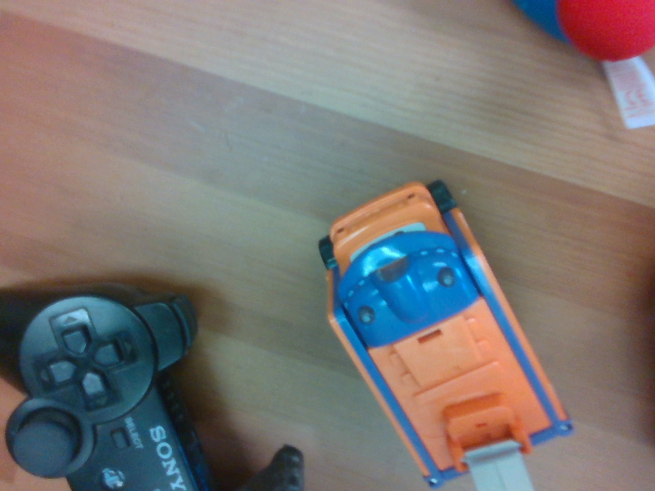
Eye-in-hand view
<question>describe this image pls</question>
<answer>A slightly blurry top-down view of a toy vehicle and a game controller on a wood-grain surface, with a rounded item cut off at the top right.</answer>
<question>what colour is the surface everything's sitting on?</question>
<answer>The surface is light brown.</answer>
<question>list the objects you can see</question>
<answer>A Sony game controller, a toy vehicle, and part of a rounded item with a white tag.</answer>
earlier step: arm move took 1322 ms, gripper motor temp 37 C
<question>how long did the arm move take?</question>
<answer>The arm move took 1322 ms.</answer>
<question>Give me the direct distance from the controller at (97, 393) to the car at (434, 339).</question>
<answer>The distance is about 111 mm.</answer>
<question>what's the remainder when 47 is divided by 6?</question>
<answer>It's 5</answer>
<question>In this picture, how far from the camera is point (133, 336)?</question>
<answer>That's 205 mm.</answer>
